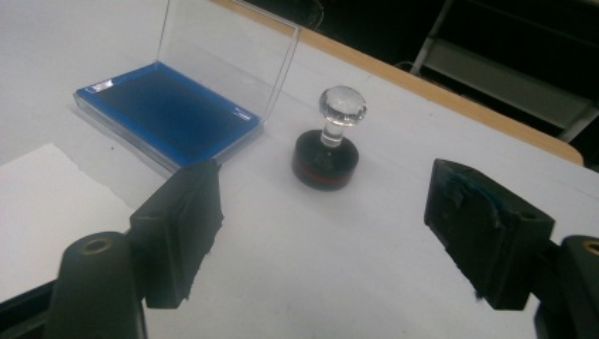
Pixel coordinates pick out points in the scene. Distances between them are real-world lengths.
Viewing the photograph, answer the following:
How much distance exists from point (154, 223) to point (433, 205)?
80 mm

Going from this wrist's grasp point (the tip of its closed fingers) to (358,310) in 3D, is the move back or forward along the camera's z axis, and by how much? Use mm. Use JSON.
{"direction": "forward", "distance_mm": 74}

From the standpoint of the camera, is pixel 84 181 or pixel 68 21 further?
pixel 68 21

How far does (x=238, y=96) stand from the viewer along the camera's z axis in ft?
0.968

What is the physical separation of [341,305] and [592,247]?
0.477 ft

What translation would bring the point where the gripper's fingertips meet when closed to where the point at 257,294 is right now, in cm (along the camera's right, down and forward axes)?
(-3.3, 6.8, 6.9)

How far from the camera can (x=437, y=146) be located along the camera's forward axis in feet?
1.063

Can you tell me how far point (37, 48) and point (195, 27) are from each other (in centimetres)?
17.5

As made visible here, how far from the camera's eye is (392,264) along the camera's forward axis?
0.213 metres

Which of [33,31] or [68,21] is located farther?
[68,21]

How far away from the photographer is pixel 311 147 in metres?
0.247

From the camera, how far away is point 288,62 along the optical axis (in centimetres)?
25.8

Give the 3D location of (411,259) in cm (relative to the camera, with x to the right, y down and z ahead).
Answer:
(8.1, 6.4, 21.9)

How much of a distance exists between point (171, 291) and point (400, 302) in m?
0.166

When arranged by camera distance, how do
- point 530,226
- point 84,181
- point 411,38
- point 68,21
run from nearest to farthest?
point 530,226 < point 84,181 < point 68,21 < point 411,38

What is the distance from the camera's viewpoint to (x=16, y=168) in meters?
0.210

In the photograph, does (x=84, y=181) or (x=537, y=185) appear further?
(x=537, y=185)

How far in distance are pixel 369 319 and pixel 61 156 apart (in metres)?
0.243

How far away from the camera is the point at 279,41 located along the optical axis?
256 millimetres

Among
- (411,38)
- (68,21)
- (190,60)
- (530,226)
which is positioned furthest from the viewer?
(411,38)

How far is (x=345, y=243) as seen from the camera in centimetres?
21.8

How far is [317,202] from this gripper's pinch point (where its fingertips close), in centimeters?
12.8

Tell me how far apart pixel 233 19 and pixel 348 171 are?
16.6 cm

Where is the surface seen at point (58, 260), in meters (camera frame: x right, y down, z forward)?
(-0.137, 0.052, 0.174)

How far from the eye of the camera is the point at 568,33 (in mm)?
1226

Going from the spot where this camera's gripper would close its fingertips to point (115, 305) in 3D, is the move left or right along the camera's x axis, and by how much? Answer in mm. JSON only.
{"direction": "left", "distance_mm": 38}

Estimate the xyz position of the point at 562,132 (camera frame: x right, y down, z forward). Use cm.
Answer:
(122.0, -17.2, 140.8)
